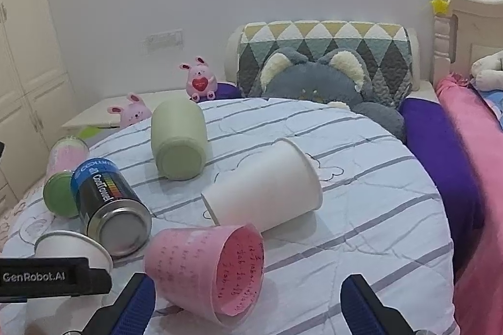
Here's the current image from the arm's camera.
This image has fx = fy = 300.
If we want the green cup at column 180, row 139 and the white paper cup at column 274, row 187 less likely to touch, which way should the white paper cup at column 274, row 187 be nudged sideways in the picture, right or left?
right

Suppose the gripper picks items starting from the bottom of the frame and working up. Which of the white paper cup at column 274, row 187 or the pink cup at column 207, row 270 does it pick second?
the white paper cup

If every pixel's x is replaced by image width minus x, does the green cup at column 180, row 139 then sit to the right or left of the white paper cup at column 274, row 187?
right

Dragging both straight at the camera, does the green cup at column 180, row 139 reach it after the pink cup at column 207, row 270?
yes

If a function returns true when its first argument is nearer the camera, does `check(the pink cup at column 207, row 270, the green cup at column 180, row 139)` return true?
yes

